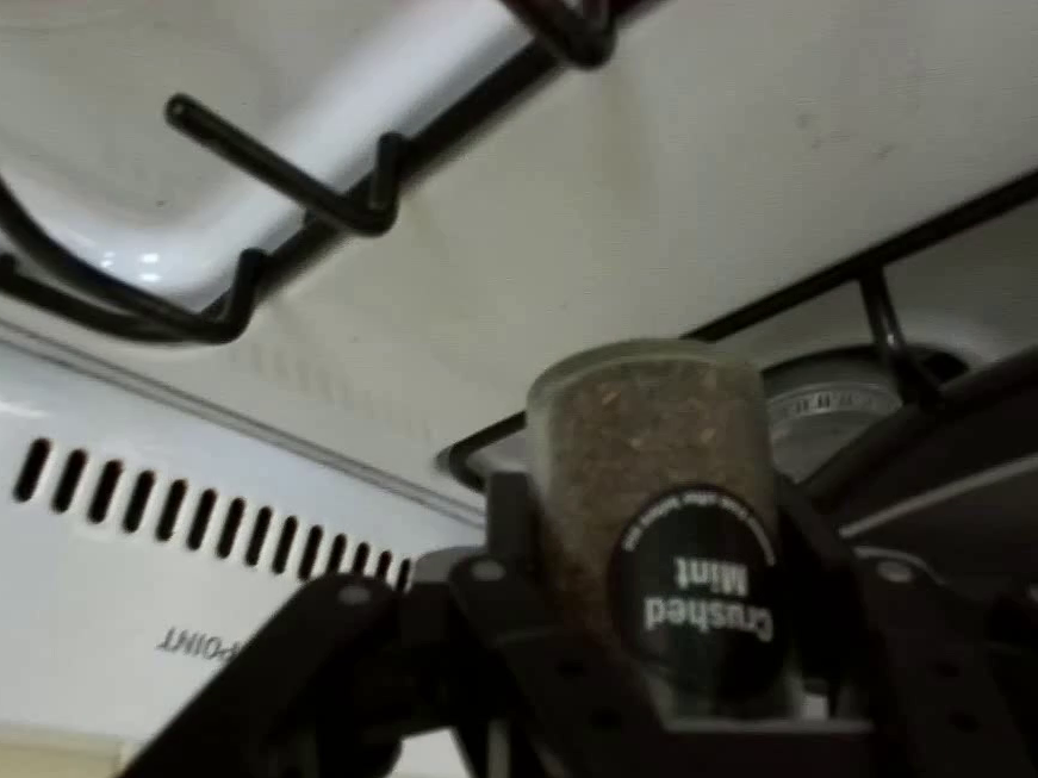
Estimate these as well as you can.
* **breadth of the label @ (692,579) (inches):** 1.0
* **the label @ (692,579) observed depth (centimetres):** 13.3
